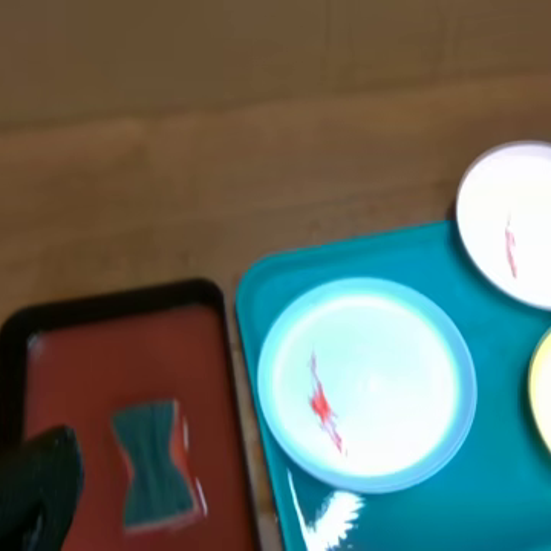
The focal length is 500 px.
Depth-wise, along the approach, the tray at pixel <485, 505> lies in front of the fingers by 0.207 meters.
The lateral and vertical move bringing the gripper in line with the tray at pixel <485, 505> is 0.131 meters to the right and 0.270 meters down.
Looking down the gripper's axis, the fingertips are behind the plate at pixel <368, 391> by 0.277 meters.
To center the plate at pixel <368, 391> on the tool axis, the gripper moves 0.039 meters to the right and 0.210 meters down.
